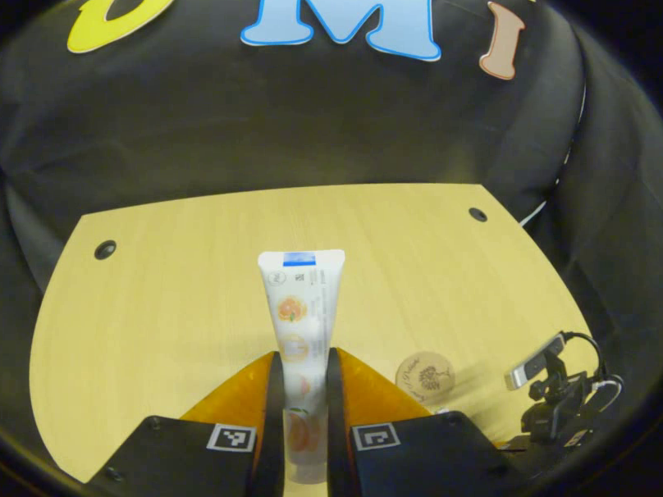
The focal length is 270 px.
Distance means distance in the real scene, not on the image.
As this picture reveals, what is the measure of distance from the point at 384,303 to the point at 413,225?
0.23 metres

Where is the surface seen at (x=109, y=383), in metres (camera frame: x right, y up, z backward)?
(-0.321, -0.233, -0.231)

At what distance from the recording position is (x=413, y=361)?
0.34 meters

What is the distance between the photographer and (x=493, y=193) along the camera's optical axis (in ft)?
2.37

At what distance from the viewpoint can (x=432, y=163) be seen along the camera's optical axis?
0.60m

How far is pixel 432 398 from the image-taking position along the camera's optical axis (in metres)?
0.29

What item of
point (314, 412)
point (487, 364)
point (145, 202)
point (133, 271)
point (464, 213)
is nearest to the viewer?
point (314, 412)

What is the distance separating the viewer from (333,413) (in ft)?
0.27

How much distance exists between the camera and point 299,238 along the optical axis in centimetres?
48.9

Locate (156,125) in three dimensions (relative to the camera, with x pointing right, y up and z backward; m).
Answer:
(-0.336, 0.280, -0.377)

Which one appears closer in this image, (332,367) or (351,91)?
(332,367)

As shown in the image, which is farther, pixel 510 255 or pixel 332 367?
pixel 510 255

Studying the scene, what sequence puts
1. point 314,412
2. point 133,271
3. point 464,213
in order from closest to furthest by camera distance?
point 314,412
point 133,271
point 464,213

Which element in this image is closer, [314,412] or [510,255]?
[314,412]

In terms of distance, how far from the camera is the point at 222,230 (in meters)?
0.48

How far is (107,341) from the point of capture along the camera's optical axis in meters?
0.28

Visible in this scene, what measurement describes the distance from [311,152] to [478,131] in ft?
1.43

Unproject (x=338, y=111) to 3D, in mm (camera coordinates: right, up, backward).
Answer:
(21, 308, -458)

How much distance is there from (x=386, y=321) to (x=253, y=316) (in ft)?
0.66

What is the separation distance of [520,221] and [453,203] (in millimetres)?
530

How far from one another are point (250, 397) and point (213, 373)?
26.0cm

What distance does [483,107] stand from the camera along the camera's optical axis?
1.547 feet

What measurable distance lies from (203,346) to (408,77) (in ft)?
2.13
